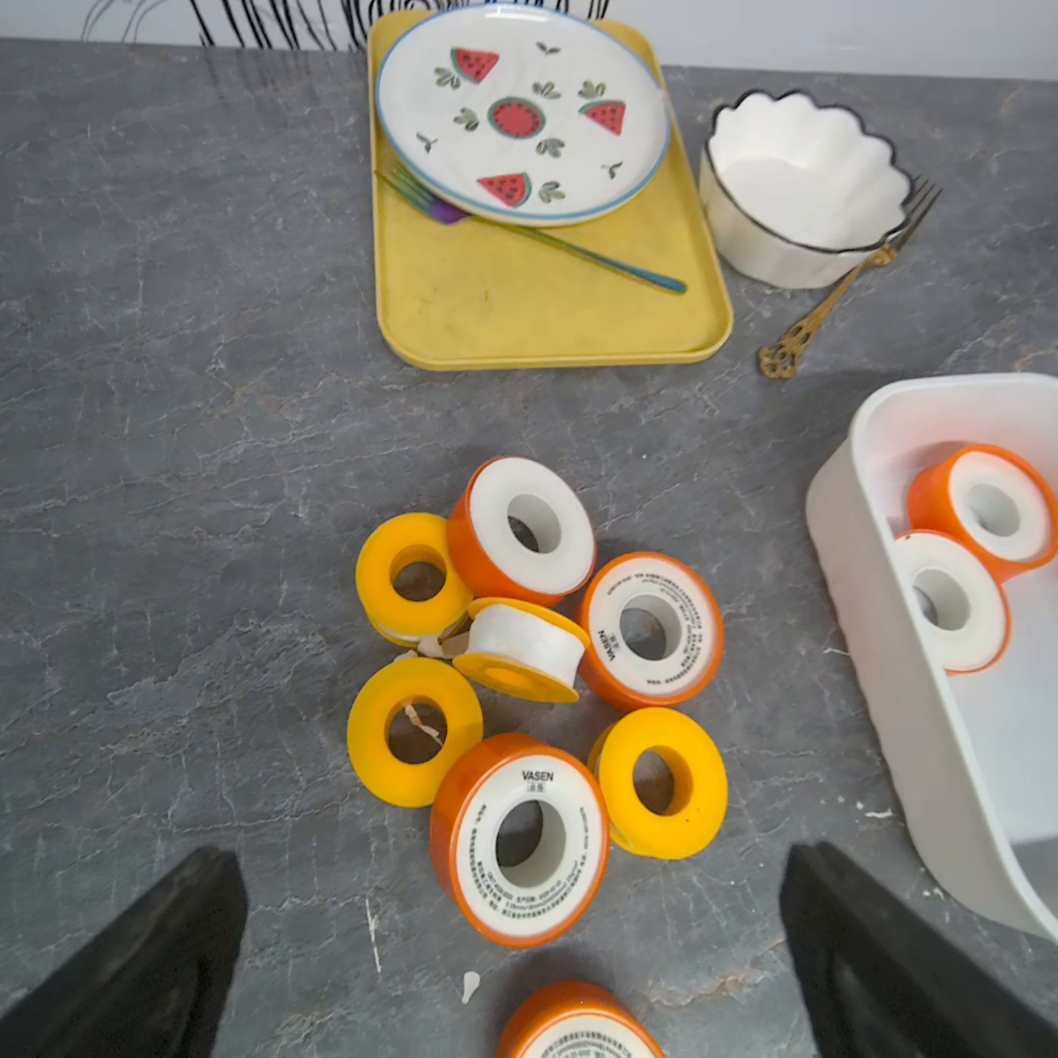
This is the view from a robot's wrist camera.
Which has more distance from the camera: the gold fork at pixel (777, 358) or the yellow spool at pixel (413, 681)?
The gold fork sits farther back.
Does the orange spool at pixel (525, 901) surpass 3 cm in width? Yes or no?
yes
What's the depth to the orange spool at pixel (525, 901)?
Its depth is about 23.2 cm.
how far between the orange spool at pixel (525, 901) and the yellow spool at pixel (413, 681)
About 9.4 cm, straight-line.
